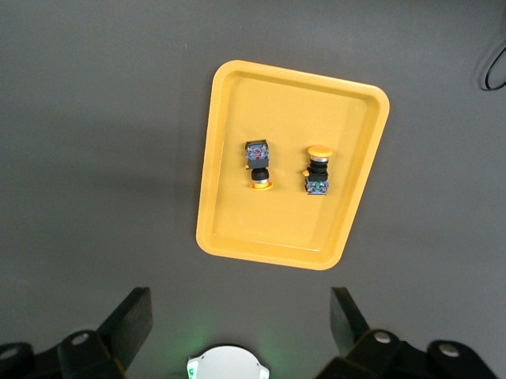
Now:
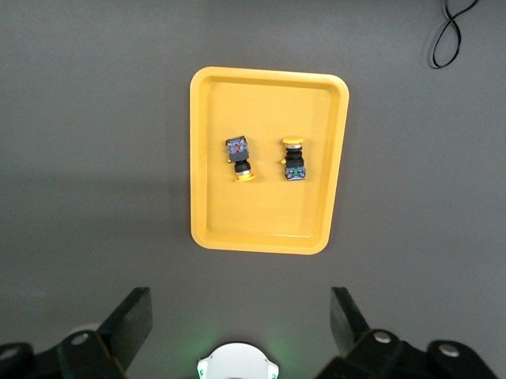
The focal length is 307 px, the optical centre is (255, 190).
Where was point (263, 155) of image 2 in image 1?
[284, 162]
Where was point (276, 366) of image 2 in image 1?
[267, 370]
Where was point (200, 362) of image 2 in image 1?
[190, 361]
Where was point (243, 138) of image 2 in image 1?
[264, 143]
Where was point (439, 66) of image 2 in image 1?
[489, 88]
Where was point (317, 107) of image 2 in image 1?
[350, 118]
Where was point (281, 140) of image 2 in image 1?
[306, 149]
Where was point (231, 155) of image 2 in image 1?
[250, 161]
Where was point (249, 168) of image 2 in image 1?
[267, 177]
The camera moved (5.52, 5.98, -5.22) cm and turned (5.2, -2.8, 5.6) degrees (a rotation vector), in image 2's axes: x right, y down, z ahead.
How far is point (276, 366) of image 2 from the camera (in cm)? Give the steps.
Same point in image 1: (267, 370)
Lens distortion: small
Without the rotation = (267, 370) rotated by (-5.2, 2.8, -5.6) degrees = (303, 408)
Shift in y = 408 - 366 = 42 px
Pixels from centre = 408 - 190 = 218 px
Depth = (focal length * move down - pixels from centre * move ahead) / shift = (307 * 5.98 - 218 * (-5.22)) / 42 = (1835.86 - (-1137.96)) / 42 = 2973.82 / 42 = 70.8 cm
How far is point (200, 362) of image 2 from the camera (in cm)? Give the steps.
Same point in image 1: (190, 361)
Lens distortion: small
Without the rotation = (190, 361) rotated by (-5.2, 2.8, -5.6) degrees = (221, 403)
Shift in y = 403 - 362 = 41 px
Pixels from centre = 403 - 190 = 213 px
Depth = (focal length * move down - pixels from centre * move ahead) / shift = (307 * 5.98 - 213 * (-5.22)) / 41 = (1835.86 - (-1111.86)) / 41 = 2947.72 / 41 = 71.9 cm
